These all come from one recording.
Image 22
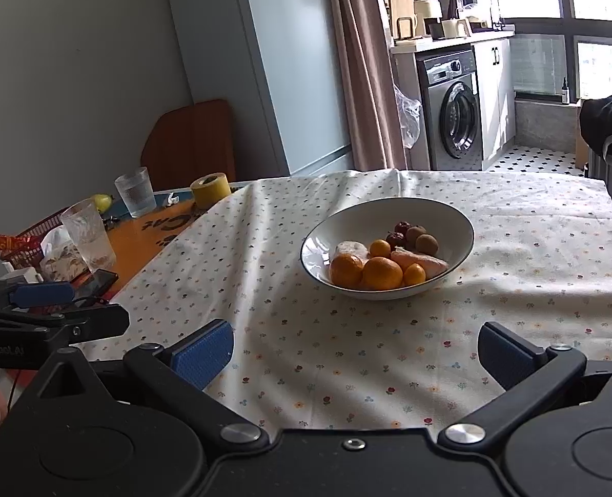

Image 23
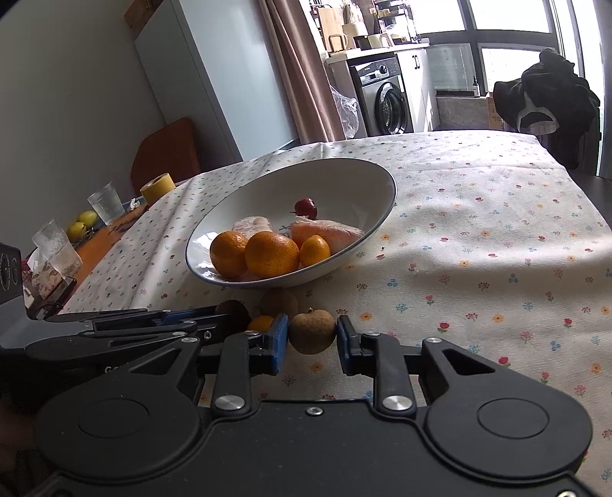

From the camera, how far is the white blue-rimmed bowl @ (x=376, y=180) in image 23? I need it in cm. 26.3 cm
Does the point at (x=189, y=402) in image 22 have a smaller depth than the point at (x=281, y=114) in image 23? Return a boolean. true
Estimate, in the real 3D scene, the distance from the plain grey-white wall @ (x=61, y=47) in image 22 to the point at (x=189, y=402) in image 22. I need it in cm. 153.6 cm
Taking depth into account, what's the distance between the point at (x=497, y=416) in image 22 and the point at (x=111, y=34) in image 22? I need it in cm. 161.8 cm
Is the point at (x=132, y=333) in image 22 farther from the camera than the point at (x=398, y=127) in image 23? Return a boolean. false
